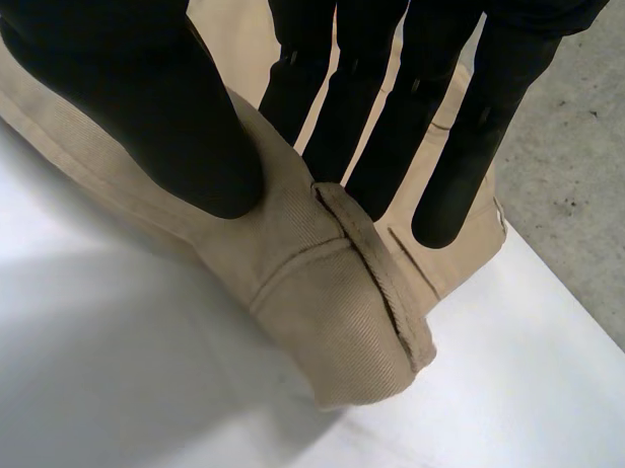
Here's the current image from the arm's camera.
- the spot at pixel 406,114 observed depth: 14 centimetres.
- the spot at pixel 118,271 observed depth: 14 centimetres.
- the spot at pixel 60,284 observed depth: 13 centimetres.
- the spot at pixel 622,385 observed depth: 41 centimetres.
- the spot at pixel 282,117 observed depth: 14 centimetres.
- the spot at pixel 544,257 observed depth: 56 centimetres.
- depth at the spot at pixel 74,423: 11 centimetres.
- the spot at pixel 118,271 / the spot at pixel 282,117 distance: 8 centimetres.
